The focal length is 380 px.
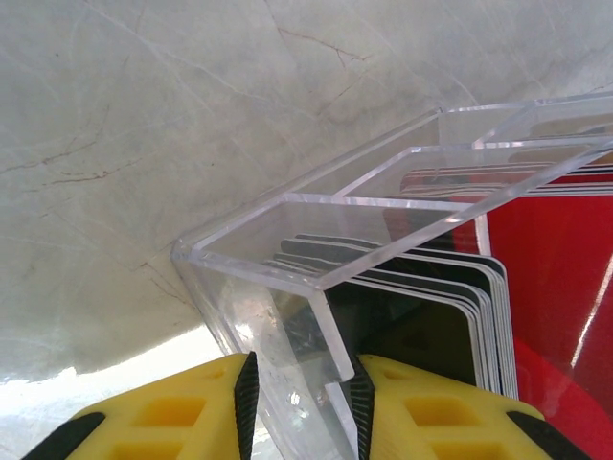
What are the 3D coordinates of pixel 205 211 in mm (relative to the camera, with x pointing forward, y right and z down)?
(97, -25, -5)

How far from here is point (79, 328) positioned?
0.091m

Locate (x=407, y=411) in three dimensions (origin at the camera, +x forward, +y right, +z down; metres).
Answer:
(0.063, 0.018, 0.031)

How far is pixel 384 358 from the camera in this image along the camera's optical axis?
3.30 inches

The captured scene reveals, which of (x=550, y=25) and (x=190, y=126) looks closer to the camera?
(x=190, y=126)

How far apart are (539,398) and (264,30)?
0.117 m

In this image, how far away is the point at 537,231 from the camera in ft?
0.275

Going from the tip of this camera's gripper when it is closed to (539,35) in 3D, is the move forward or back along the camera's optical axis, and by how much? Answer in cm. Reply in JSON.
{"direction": "forward", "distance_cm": 4.3}

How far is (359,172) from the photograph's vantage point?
11.5 centimetres

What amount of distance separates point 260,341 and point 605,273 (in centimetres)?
8.6

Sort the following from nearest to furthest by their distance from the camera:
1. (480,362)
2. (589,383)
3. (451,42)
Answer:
(480,362), (589,383), (451,42)

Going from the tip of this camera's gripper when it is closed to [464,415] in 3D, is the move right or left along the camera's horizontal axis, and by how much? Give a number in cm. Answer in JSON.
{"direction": "right", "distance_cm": 2.7}

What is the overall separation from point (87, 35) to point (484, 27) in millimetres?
117

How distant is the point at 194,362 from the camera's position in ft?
0.352

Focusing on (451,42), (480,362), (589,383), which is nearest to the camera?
(480,362)

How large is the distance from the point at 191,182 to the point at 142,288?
30 millimetres

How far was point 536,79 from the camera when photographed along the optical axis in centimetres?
14.1

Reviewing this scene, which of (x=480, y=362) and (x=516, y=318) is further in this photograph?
(x=516, y=318)

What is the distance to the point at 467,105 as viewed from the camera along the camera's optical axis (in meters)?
0.129

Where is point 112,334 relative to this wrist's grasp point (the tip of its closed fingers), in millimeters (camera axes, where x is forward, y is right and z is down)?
(2, -49, -9)

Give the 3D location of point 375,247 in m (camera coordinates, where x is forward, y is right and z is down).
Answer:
(0.075, 0.015, 0.003)

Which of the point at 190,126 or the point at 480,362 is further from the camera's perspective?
the point at 190,126

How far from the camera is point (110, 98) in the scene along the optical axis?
81 mm

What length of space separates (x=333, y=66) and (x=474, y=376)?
8.3 centimetres

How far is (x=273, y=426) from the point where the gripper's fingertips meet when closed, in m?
0.045

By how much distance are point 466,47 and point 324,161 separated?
0.208ft

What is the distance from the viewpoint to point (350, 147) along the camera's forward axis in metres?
0.112
